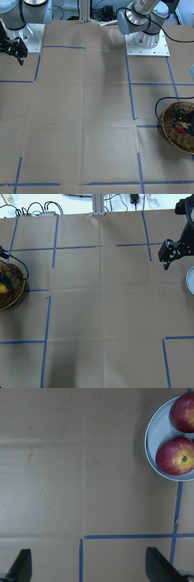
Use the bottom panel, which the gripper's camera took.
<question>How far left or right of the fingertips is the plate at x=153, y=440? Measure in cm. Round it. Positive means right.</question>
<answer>17</answer>
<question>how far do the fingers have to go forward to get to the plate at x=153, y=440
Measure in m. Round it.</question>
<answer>0.27</answer>
